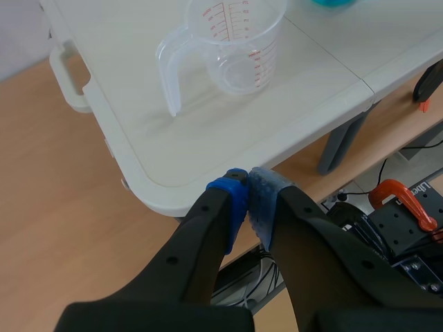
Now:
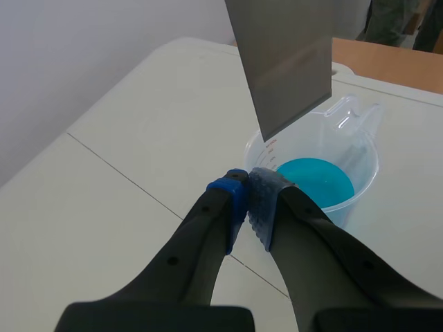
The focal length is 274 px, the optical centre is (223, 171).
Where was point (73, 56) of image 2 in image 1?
out of view
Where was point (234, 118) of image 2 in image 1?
out of view
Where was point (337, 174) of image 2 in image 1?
out of view
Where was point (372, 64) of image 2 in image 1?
out of view
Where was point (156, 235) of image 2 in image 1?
out of view
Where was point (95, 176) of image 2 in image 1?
out of view
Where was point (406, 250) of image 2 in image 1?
[386, 21]
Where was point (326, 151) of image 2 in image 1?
out of view
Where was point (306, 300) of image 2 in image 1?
on the gripper
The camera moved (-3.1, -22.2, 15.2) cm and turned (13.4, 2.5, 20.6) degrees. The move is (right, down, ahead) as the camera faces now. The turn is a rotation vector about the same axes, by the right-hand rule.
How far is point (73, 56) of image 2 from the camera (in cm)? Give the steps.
In image 1: out of view, so can't triangulate
Depth by eye ≈ 52.5 cm
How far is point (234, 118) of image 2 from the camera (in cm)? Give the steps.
In image 1: out of view, so can't triangulate
Depth by eye ≈ 35.5 cm
